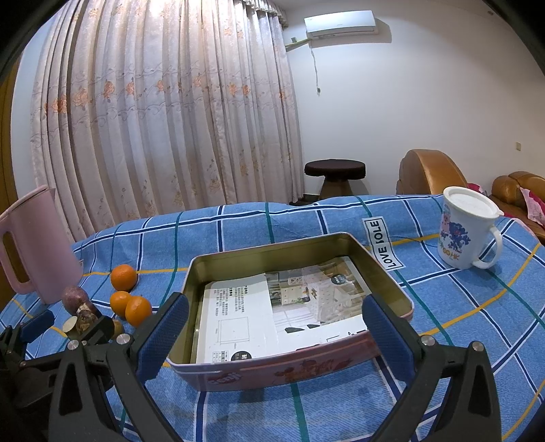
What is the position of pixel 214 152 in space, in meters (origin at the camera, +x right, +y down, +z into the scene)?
(-0.416, -0.570, 1.333)

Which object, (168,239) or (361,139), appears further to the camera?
(361,139)

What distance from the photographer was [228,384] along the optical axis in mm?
128

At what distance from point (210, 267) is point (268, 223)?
106mm

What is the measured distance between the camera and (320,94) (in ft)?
6.493

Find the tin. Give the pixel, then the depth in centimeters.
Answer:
(296, 306), 21.7 centimeters

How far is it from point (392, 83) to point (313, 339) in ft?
8.312

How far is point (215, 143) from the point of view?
1.327 m

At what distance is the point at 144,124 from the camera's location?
0.894m

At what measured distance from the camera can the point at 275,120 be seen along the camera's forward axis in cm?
181.8

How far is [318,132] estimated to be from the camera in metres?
2.214

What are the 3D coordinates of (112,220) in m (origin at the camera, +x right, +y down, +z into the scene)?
(-0.794, -0.069, 0.801)

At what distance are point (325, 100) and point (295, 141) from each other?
635mm

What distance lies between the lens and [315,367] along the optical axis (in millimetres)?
132

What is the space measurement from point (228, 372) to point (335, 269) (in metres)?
0.187

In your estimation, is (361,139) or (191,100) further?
(361,139)

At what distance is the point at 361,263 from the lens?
233mm

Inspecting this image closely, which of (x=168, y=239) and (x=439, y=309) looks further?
(x=168, y=239)
